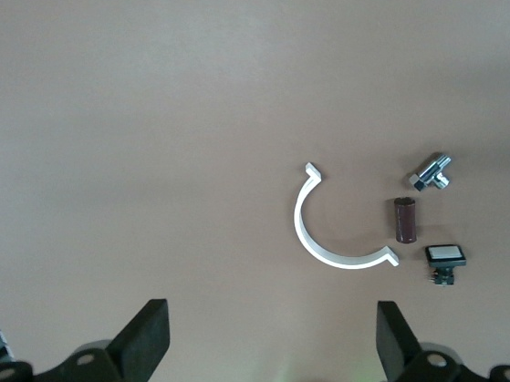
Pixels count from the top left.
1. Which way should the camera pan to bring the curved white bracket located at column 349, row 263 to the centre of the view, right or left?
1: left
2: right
2: right
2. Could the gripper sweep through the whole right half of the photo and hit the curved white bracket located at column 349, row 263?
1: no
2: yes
2: yes
